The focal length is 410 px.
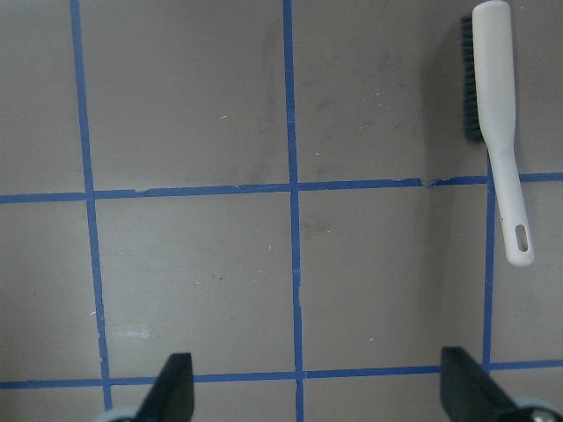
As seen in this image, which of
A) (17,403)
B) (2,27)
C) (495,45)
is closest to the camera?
(495,45)

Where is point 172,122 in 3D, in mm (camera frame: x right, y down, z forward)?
(-128, -105, 475)

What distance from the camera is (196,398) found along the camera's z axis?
520 mm

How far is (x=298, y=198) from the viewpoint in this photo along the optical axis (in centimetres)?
48.8

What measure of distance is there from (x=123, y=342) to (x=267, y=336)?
18.0 centimetres

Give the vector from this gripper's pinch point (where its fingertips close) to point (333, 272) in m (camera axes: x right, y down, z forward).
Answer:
(0.050, 0.015, 0.339)

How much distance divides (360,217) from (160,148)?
0.250 m

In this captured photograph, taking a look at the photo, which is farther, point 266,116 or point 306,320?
point 306,320

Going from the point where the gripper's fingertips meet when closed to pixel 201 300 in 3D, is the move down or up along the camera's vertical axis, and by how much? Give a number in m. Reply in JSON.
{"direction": "down", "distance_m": 0.050}

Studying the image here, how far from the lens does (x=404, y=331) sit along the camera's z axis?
0.510 m

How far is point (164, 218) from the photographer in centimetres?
49.0

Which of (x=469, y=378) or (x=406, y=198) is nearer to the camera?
(x=469, y=378)

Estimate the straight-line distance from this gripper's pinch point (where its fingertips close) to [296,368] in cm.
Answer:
38.1

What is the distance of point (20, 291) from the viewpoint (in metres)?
0.501

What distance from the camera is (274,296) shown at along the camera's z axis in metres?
0.503

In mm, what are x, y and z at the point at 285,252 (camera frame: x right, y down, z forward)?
(3, 49, 496)

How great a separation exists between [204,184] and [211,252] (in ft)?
0.274

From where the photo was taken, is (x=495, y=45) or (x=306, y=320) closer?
(x=495, y=45)

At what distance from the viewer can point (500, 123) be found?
16.90 inches

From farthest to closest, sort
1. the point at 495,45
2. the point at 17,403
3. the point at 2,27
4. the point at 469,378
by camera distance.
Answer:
the point at 17,403 → the point at 2,27 → the point at 495,45 → the point at 469,378

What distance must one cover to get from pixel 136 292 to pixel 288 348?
0.200 m

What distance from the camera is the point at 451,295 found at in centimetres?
50.4

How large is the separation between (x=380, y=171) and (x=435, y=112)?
0.093 m

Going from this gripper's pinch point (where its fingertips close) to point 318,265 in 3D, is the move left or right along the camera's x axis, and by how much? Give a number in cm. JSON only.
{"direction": "right", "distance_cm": 3.2}

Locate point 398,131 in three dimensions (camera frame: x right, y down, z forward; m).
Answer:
(0.135, -0.095, 0.478)

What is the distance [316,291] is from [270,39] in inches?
11.89

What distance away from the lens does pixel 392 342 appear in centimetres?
51.1
